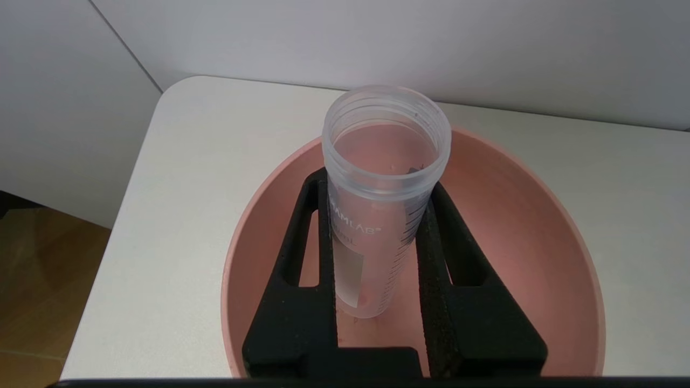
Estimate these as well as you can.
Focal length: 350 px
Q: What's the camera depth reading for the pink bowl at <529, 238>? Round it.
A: About 0.16 m
